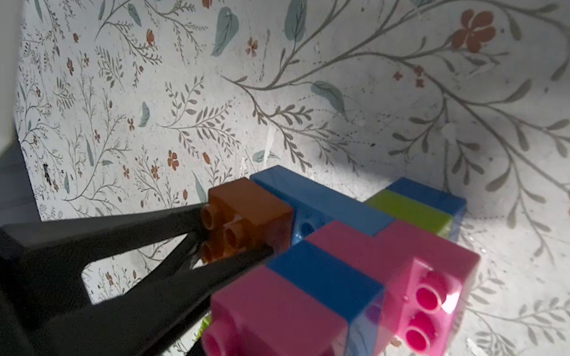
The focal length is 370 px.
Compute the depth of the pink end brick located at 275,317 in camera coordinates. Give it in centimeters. 9.3 cm.
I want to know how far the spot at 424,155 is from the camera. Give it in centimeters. 16.7 cm.
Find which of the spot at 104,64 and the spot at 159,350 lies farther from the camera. The spot at 104,64.
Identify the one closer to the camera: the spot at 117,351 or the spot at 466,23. The spot at 117,351.
